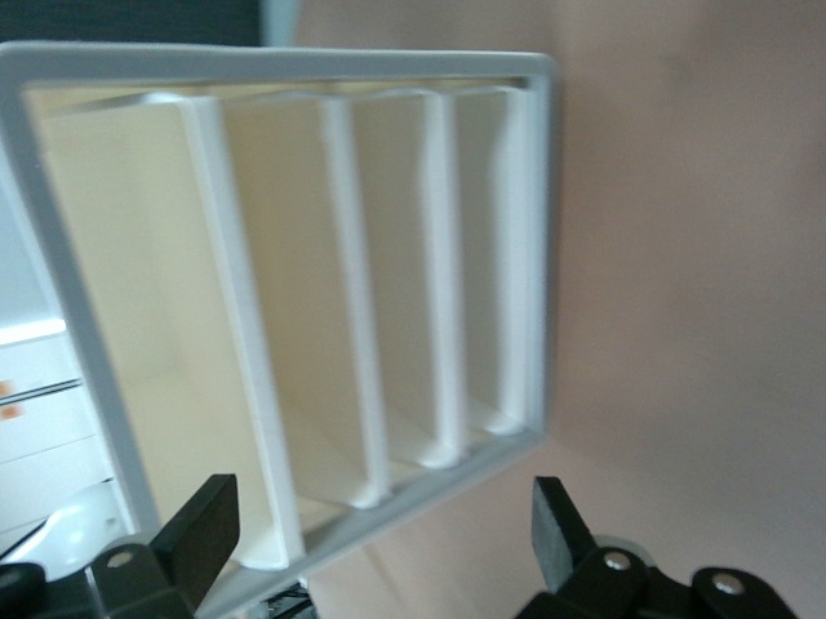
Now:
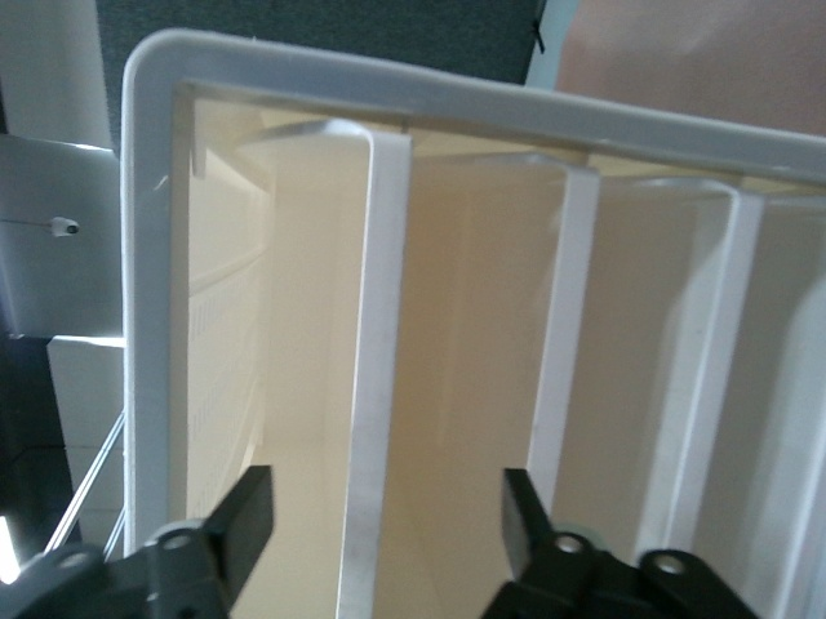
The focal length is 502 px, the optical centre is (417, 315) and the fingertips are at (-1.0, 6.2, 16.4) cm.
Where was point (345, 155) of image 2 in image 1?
[166, 116]
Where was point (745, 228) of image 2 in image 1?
[445, 115]
